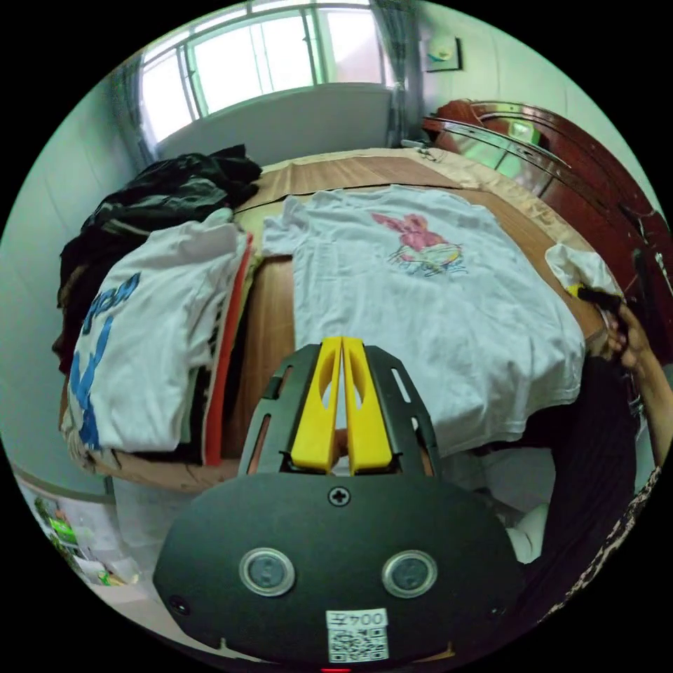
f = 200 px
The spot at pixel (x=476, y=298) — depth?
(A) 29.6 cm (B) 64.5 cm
A
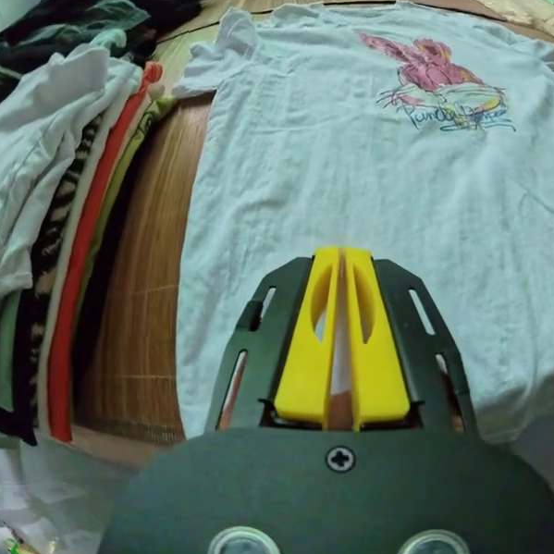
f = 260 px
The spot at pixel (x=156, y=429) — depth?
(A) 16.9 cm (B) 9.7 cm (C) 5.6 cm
A
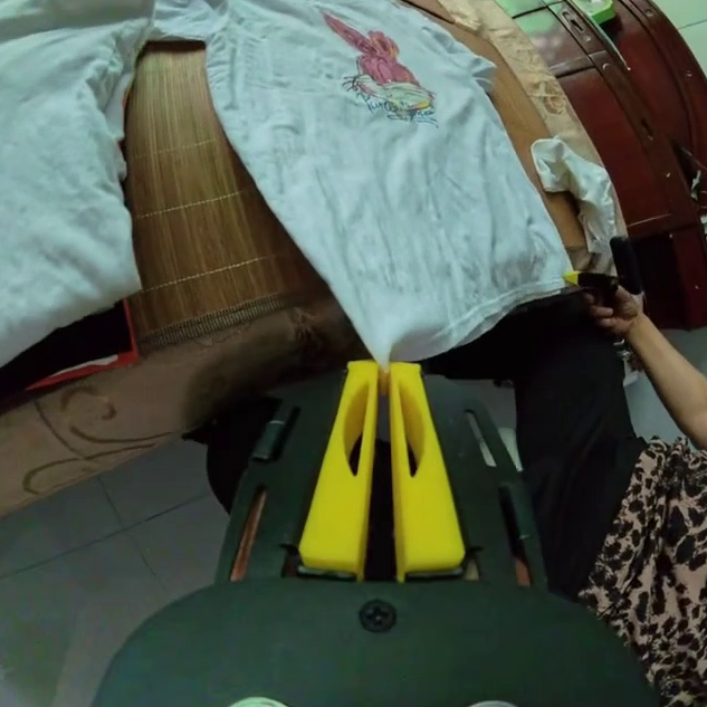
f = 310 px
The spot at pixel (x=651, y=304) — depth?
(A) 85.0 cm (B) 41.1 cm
A
